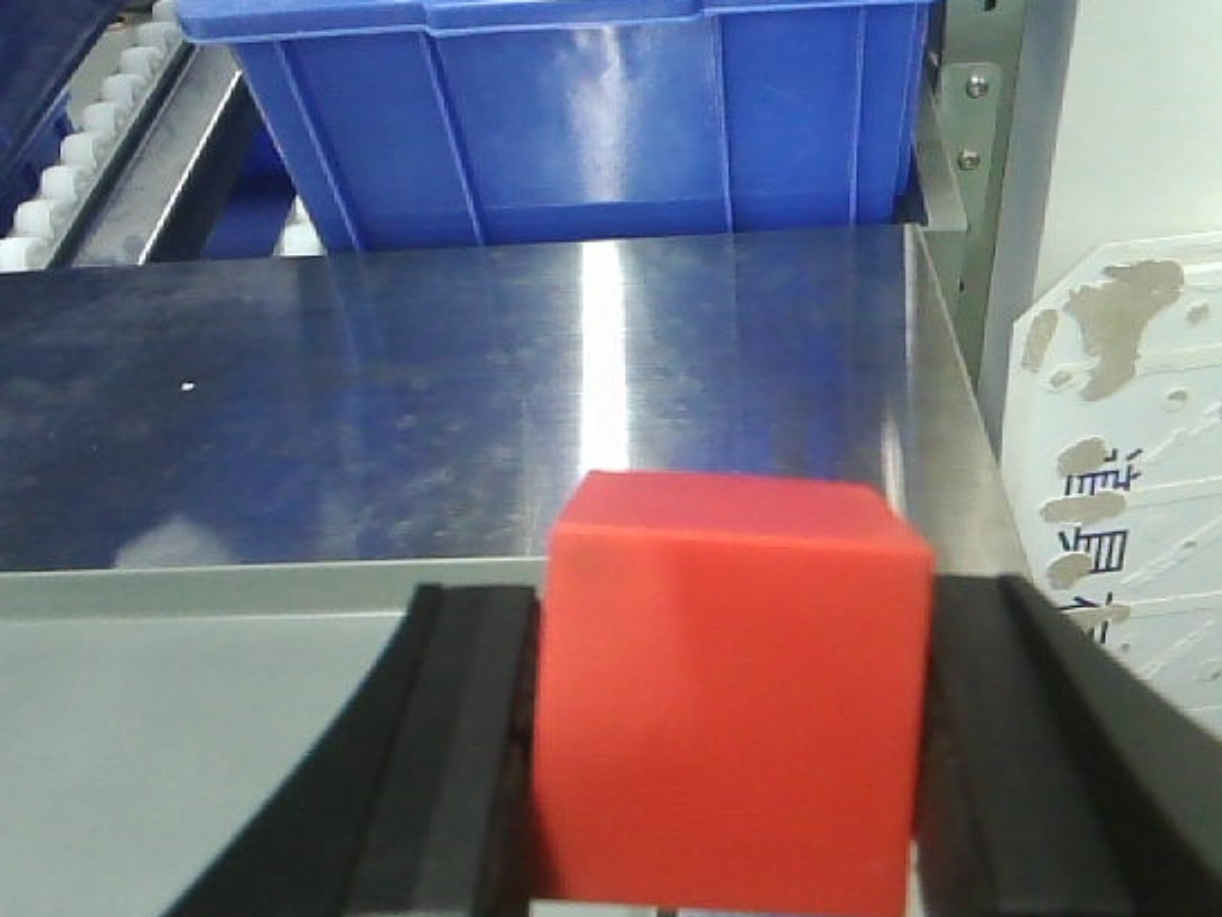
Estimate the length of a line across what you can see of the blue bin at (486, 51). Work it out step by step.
Real size ≈ 31.8 cm
Endpoints: (236, 51), (920, 51)
Size in the image = 920 - 236 = 684 px
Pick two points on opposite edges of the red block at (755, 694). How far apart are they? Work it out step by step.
Real size ≈ 3.2 cm
Endpoints: (538, 679), (920, 707)
Size in the image = √((920 - 538)² + (707 - 679)²) = 383 px
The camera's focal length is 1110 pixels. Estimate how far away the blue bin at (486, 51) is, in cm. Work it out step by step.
Depth = focal length · real size / size in the image = 1110 · 31.8 / 684 = 51.6 cm
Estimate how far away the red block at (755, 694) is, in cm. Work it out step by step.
Depth = focal length · real size / size in the image = 1110 · 3.2 / 383 = 9.3 cm
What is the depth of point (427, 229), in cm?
60.2
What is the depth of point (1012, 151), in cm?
87.1
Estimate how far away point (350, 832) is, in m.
0.075
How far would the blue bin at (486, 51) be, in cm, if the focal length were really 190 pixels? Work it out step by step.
Depth = focal length · real size / size in the image = 190 · 31.8 / 684 = 8.8 cm
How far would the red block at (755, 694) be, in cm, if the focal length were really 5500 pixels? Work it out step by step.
Depth = focal length · real size / size in the image = 5500 · 3.2 / 383 = 46.0 cm
